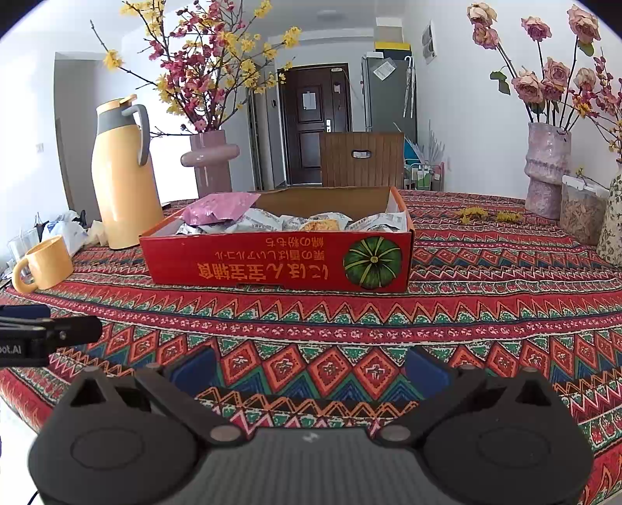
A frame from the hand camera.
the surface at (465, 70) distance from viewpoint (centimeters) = 113.6
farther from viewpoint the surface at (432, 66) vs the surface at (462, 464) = surface at (432, 66)
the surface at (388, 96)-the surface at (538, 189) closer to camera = surface at (538, 189)
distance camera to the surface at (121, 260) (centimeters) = 44.2
